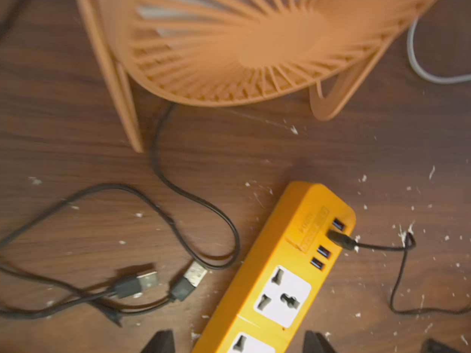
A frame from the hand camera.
Q: Quick sanity check: is the power strip at (266, 292) closer than 0.15 meters to the end effector tips? Yes or no?
A: yes
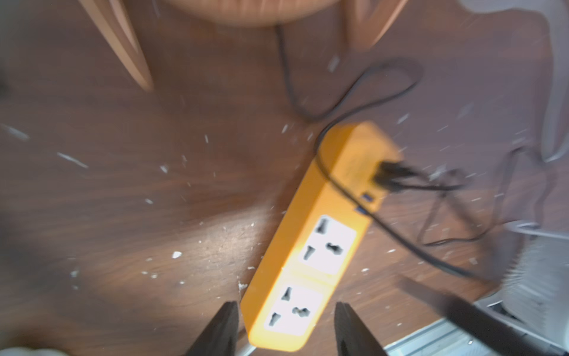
Q: Quick sanity check: is the white socket faces at (327, 246) closer than 0.09 meters to the end effector tips? Yes or no?
A: yes
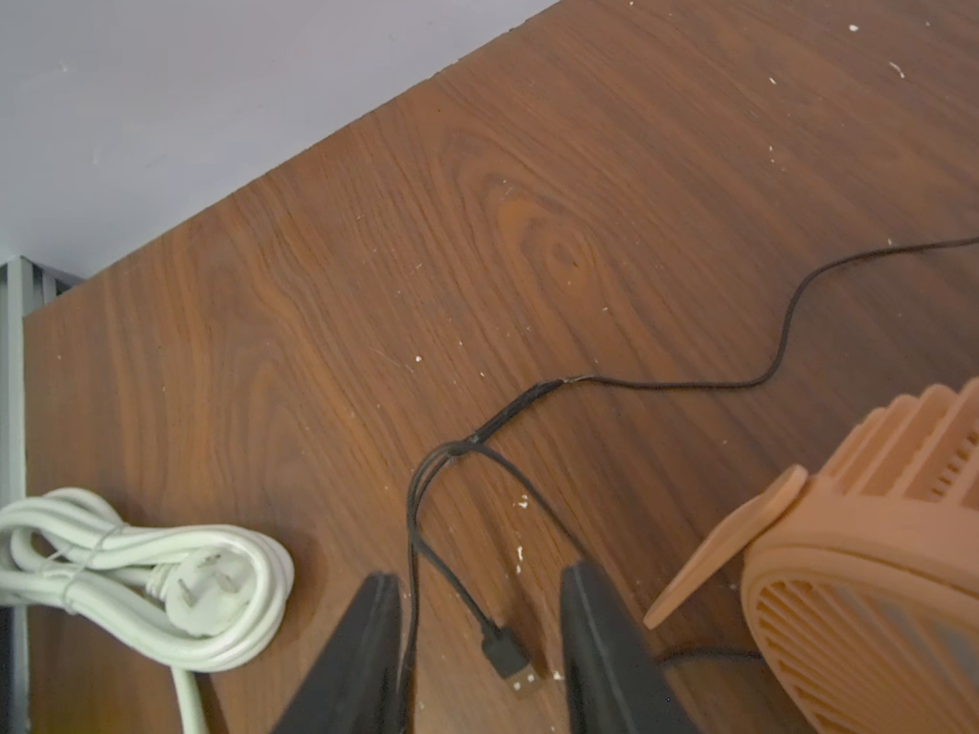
Q: Quick sanity check: is the loose USB plug at (513, 667) closer than 0.2 meters to the end effector tips? Yes or no?
A: yes
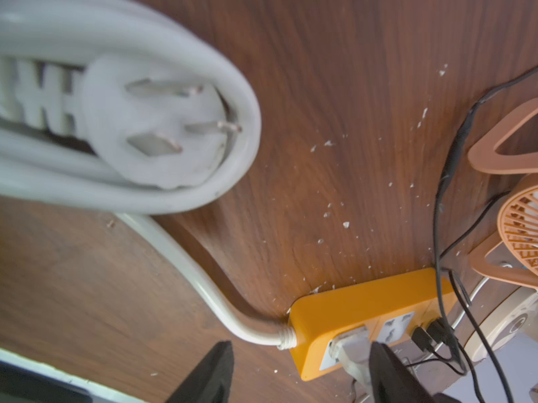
Q: Quick sanity check: is the orange-yellow power strip at (360, 307) closer than 0.047 meters to the end effector tips? Yes or no?
A: no
